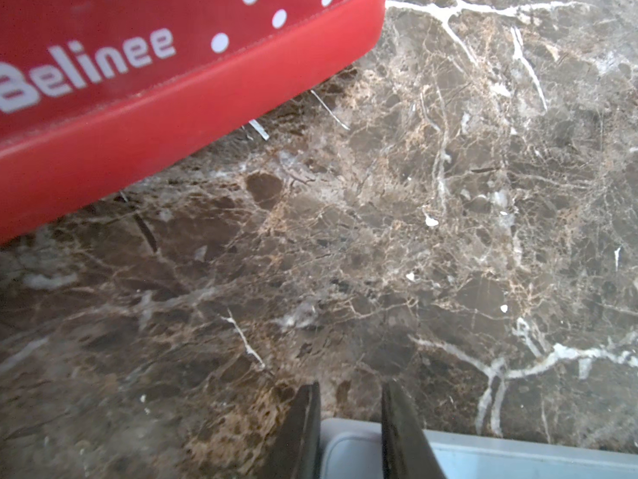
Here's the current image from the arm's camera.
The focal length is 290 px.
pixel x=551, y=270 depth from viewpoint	15.5 centimetres
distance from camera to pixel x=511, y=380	13.3 centimetres
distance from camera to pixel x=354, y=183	14.6 centimetres
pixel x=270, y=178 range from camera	13.8 centimetres
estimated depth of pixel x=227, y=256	12.5 centimetres
